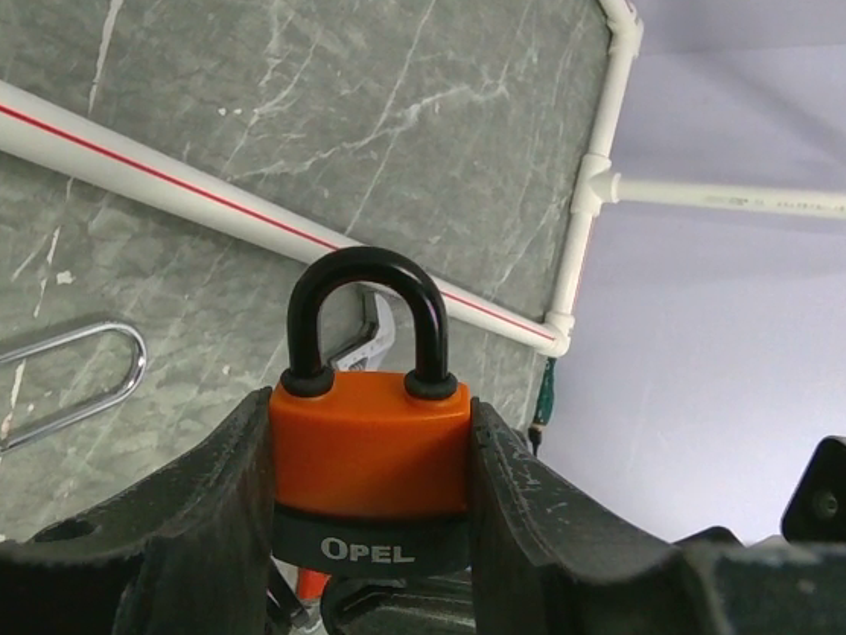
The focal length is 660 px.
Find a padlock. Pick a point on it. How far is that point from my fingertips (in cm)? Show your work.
Where the fingertips would meet: at (380, 412), depth ≈ 14.9 cm
Padlock: at (370, 428), depth ≈ 12.7 cm
Forward = object depth - fingertip depth = 12.7 - 14.9 = -2.2 cm
Right of the fingertips ≈ -0.1 cm
Down from the fingertips ≈ 0.1 cm
Total distance = sqrt(forward^2 + right^2 + down^2) = sqrt((-2.2)^2 + (-0.1)^2 + 0.1^2) = 2.2 cm
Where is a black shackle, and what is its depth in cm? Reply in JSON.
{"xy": [349, 265], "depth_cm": 12.2}
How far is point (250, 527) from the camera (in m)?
0.11
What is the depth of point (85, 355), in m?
0.31
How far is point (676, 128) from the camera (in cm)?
80.7
